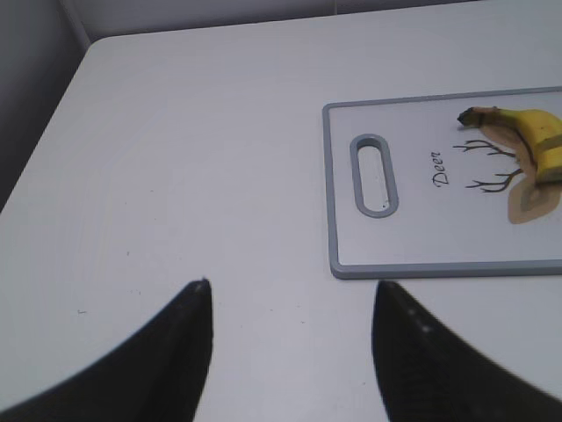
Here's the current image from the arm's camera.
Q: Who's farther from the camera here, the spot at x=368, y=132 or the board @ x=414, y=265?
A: spot at x=368, y=132
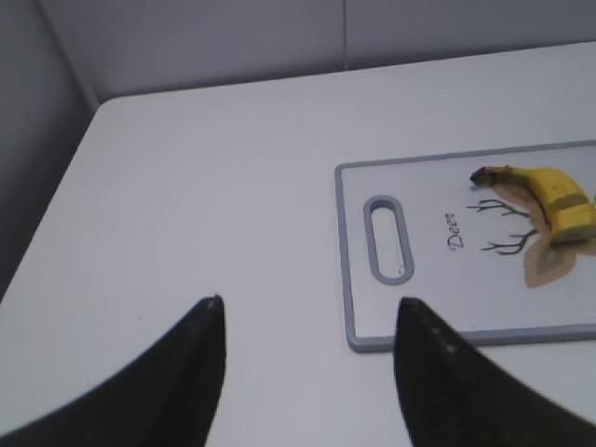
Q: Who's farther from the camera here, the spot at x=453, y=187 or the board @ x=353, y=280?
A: spot at x=453, y=187
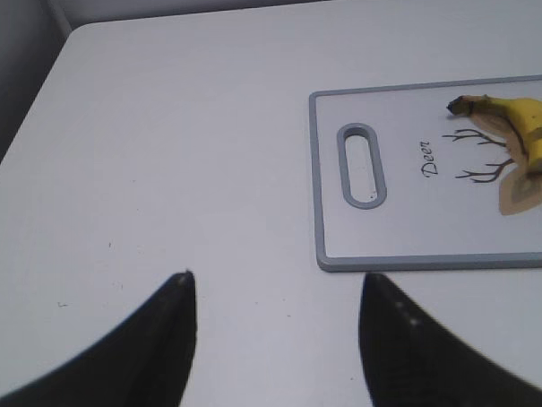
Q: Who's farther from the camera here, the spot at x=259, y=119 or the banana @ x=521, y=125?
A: spot at x=259, y=119
